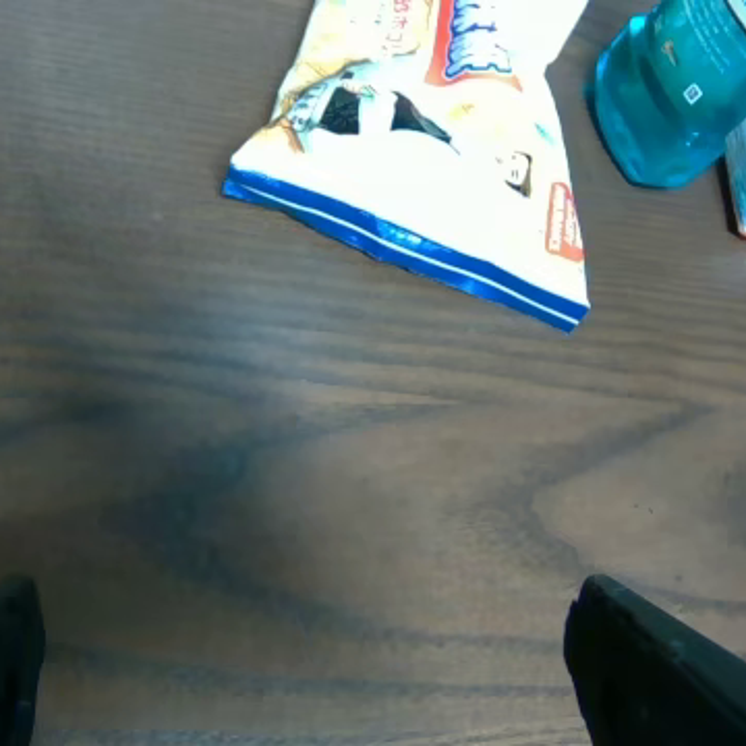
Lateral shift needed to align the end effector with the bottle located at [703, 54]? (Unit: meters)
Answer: 0.156 m right
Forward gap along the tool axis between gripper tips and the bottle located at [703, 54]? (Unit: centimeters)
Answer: Approximately 21.6 cm
